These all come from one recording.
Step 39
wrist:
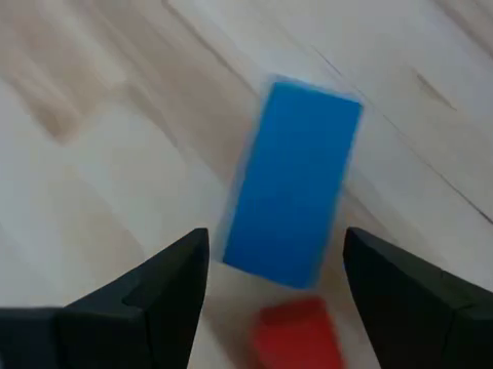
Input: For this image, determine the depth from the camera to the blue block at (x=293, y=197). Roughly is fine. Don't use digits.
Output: Ten centimetres.
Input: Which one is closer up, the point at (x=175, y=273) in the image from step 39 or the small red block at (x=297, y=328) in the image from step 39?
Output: The point at (x=175, y=273) in the image from step 39.
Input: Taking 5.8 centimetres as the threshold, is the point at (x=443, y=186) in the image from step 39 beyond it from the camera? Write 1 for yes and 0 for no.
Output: 1
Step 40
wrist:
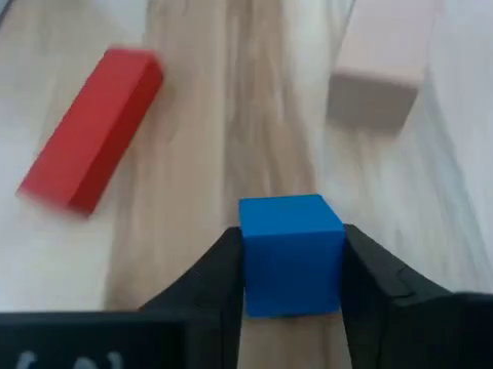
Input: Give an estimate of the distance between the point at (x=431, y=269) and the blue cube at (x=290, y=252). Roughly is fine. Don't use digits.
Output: Four centimetres.
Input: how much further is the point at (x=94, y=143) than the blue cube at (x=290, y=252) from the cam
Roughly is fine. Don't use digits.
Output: Three centimetres.
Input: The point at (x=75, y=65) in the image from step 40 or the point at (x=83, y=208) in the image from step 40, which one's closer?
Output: The point at (x=83, y=208) in the image from step 40.
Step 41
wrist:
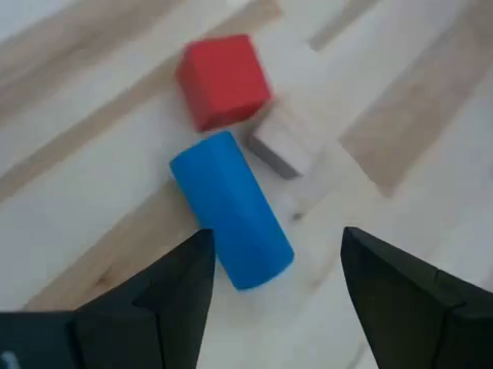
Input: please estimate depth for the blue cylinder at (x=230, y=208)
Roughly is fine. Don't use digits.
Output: Thirteen centimetres.
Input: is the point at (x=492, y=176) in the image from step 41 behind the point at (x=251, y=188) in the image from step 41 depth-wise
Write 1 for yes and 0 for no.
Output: 1
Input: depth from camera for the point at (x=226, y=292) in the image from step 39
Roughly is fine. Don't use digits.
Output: Fourteen centimetres.
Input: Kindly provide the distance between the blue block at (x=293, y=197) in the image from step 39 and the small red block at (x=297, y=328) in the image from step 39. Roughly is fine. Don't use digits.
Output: Four centimetres.
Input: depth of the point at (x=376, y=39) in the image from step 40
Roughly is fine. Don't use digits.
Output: Ten centimetres.
